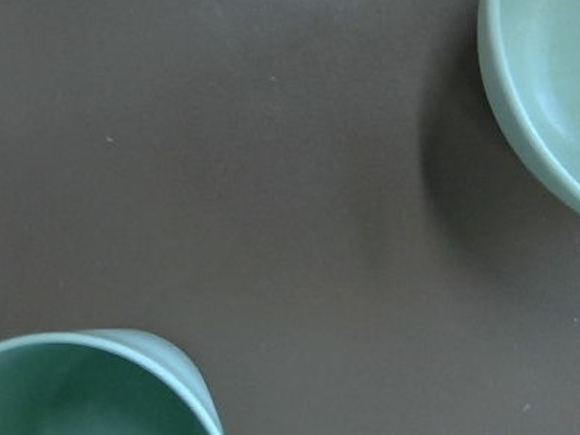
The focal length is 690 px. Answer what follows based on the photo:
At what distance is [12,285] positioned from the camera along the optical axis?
227 millimetres

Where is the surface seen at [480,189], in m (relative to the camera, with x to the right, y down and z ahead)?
(0.065, -0.010, 0.239)

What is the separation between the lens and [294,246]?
0.234m

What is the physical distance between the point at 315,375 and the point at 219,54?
4.43 inches

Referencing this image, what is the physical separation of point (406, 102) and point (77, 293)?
12.8cm

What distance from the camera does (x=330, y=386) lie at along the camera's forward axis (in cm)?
23.4

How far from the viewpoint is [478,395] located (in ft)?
0.777

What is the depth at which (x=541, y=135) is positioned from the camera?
21.8 cm

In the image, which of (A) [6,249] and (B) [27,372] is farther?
(A) [6,249]

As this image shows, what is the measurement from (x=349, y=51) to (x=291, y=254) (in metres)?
0.072

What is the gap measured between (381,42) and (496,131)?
50 millimetres

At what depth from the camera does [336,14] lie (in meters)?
0.237

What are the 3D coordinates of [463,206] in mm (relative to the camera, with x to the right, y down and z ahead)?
(59, -4, 238)

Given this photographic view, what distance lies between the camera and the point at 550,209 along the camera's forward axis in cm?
24.0

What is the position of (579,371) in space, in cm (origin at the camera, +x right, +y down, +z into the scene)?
(9.6, 5.1, 23.9)

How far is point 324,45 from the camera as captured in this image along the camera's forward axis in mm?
236

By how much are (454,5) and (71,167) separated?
0.143 metres

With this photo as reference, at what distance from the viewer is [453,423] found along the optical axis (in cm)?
23.6

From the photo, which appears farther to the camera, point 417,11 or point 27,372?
point 417,11

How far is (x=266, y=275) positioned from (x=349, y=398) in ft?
0.160
